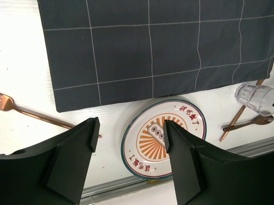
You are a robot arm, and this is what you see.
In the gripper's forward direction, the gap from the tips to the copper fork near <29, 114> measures 0.08 m.
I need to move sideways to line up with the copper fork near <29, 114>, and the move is 0.17 m to the left.
